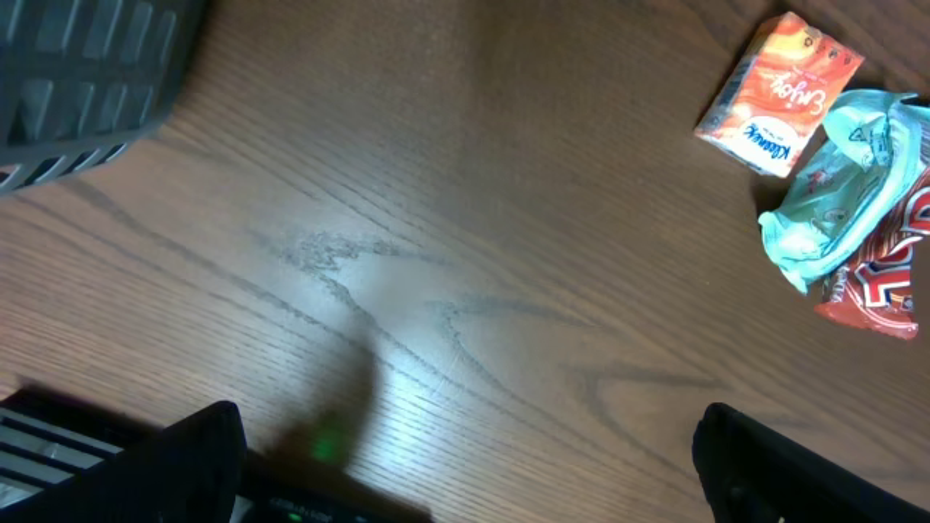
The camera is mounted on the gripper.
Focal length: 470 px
wrist-cam vertical offset from the gripper axis to the orange box seen at column 792, row 73: Up 5 cm.
fingertips to the teal packet seen at column 866, row 166: Right 22 cm, up 1 cm, forward 19 cm.
the orange box seen at column 792, row 73 offset from the fingertips along pointing direction: 20 cm.
the orange box seen at column 792, row 73 left or right of hand: Right.
